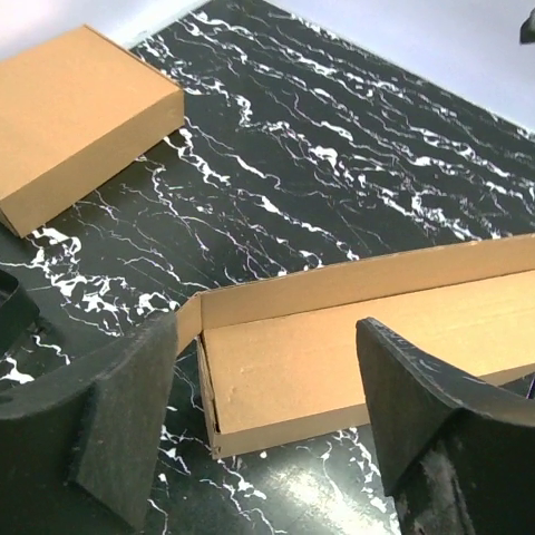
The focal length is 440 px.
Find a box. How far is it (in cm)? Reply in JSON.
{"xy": [30, 133], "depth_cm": 47.7}
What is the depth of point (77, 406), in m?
0.075
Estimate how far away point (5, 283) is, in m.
0.416
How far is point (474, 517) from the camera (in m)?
0.069
